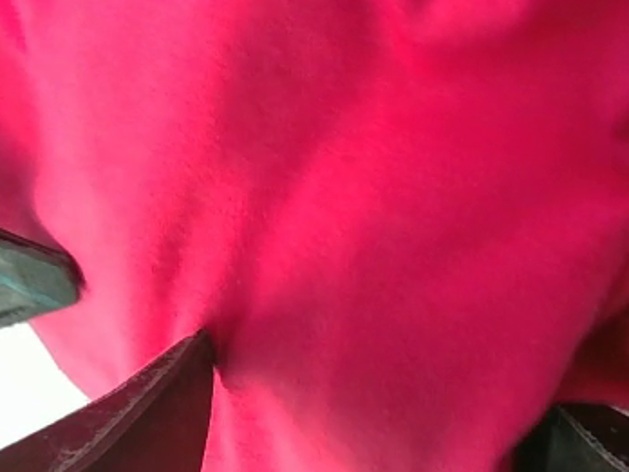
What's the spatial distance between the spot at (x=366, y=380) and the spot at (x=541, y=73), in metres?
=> 0.059 m
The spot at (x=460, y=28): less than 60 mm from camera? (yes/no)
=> No
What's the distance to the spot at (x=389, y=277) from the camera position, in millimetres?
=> 115 mm
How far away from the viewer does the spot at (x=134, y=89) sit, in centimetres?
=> 14.1 cm
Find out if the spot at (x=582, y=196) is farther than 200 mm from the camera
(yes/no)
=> No
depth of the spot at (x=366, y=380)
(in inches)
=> 4.8 in
